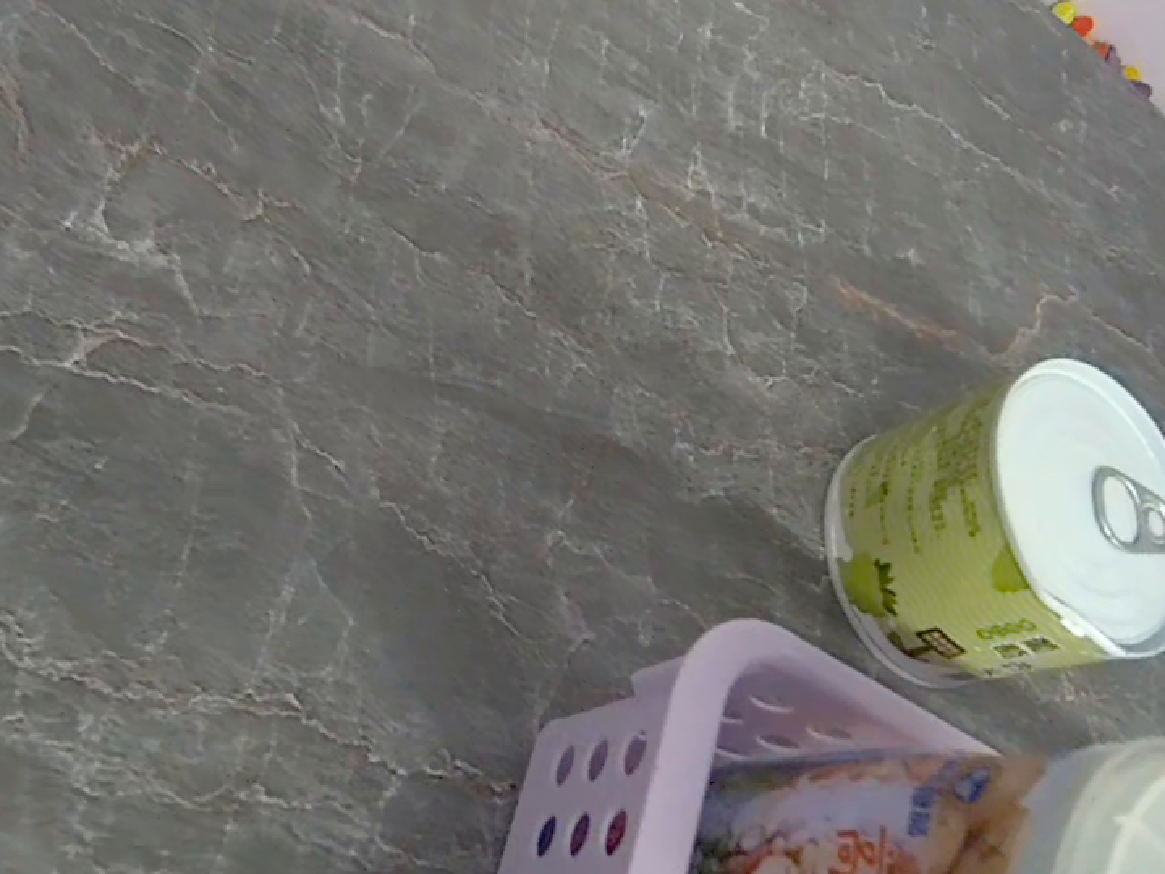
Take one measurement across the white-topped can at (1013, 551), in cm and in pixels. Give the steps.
True span ≈ 6.9 cm
Endpoints: (989, 391), (1032, 671)
Span in the image = √((1032 − 989)² + (671 − 391)²) = 283 px
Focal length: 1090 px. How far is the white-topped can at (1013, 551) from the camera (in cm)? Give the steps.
Depth = focal length × true span ÷ span in the image = 1090 × 6.9 ÷ 283 = 26.6 cm
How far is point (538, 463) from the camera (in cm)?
28.9
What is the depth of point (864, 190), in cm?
37.5
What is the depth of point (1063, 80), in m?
0.447
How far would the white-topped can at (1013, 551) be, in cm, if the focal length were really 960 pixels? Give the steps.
Depth = focal length × true span ÷ span in the image = 960 × 6.9 ÷ 283 = 23.4 cm
